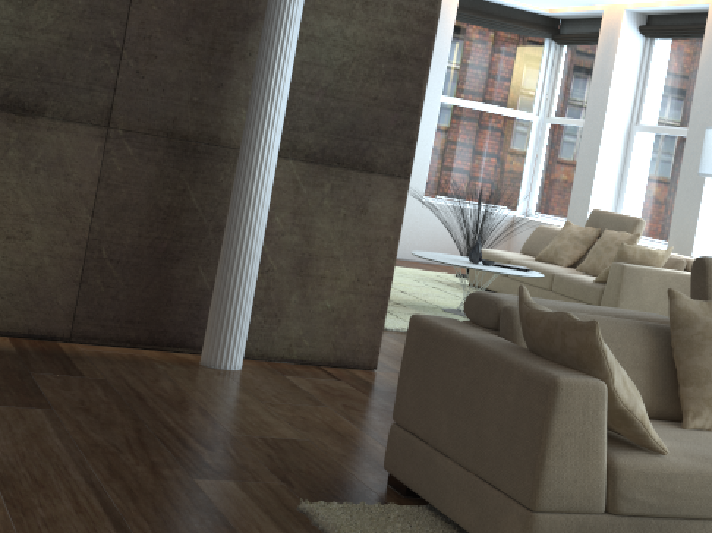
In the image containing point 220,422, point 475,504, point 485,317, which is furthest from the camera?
point 220,422

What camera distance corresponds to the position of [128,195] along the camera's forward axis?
6.14m

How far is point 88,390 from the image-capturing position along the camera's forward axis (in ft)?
17.1

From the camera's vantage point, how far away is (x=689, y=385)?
4.26 m

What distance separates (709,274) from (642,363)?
1.61 ft

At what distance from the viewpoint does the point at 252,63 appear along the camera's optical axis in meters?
6.25

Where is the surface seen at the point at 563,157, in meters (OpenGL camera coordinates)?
(2.32, 1.22, -14.39)

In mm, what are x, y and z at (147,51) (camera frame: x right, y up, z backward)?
(-962, 995, -6067)

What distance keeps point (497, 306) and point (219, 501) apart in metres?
1.08

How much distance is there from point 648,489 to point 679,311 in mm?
878

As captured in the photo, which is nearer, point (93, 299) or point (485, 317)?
point (485, 317)

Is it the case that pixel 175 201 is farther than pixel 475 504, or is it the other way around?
pixel 175 201

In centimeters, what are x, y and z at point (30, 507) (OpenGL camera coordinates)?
(-87, -64, -366)

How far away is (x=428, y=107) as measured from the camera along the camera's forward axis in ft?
46.0

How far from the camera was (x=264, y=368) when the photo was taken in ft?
20.7

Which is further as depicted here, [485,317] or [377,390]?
[377,390]

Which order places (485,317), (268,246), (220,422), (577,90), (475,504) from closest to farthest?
1. (475,504)
2. (485,317)
3. (220,422)
4. (268,246)
5. (577,90)

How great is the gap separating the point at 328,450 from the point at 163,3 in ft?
7.80

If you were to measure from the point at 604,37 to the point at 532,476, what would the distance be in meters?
10.3

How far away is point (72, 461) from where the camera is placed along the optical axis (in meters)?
4.17

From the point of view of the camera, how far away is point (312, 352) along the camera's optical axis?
6588 millimetres

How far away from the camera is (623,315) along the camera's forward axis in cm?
451

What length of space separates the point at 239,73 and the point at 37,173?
3.39 ft
